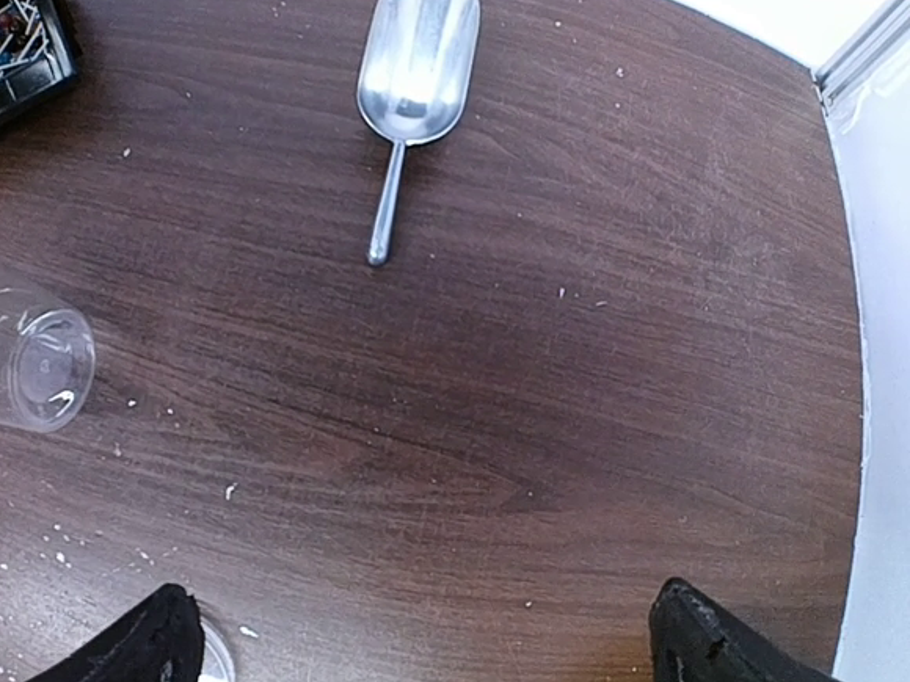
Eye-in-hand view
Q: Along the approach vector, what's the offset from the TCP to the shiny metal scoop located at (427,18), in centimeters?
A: 23.6 centimeters
